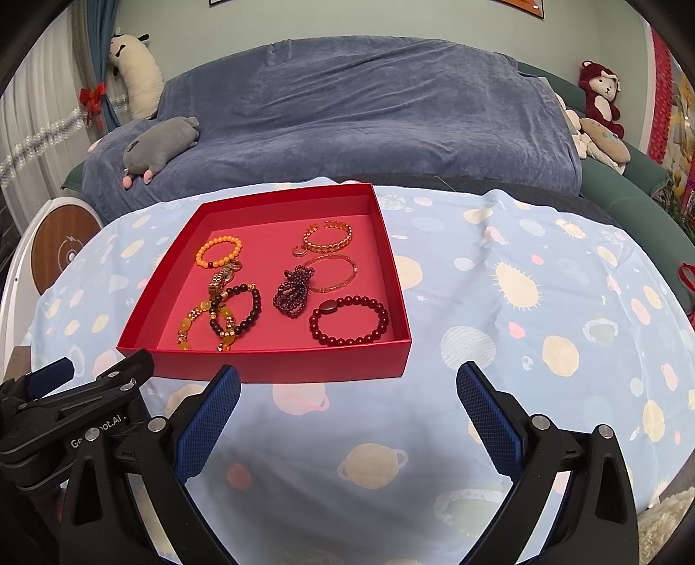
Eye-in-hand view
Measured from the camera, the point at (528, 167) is 78.3 cm away.
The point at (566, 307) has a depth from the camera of 22.5 cm.
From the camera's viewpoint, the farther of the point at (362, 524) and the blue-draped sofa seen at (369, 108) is the blue-draped sofa seen at (369, 108).
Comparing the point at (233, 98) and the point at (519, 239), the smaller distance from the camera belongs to the point at (519, 239).
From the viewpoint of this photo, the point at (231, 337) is 22.0 cm away.
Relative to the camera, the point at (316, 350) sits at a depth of 16.5 cm.
